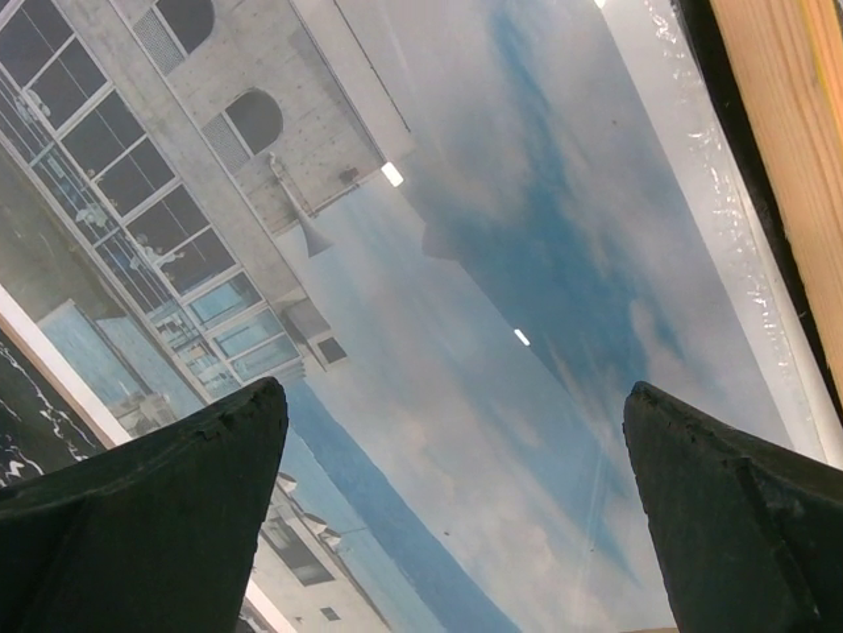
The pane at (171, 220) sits 0.209 meters from the camera.
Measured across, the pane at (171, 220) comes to 0.016 meters.
